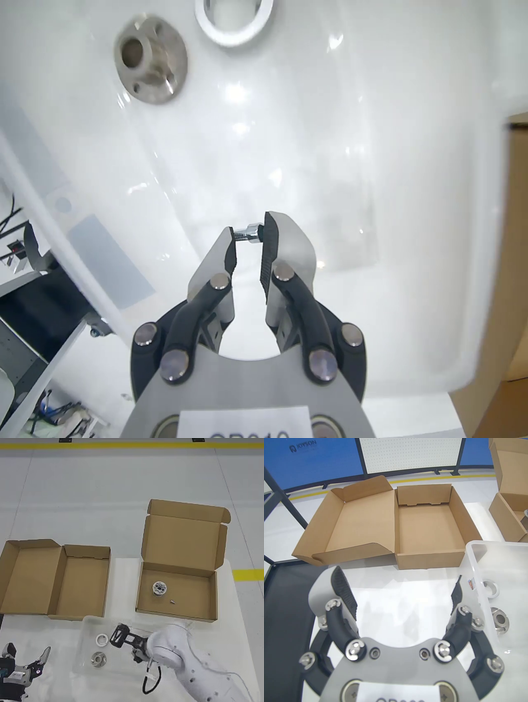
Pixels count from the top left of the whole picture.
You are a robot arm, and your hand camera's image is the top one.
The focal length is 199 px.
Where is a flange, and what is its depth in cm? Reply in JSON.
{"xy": [149, 65], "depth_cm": 14.0}
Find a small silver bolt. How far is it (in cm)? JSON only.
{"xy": [249, 236], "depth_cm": 11.5}
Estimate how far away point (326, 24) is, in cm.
12.1
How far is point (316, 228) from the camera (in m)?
0.185
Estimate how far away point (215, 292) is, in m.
0.080
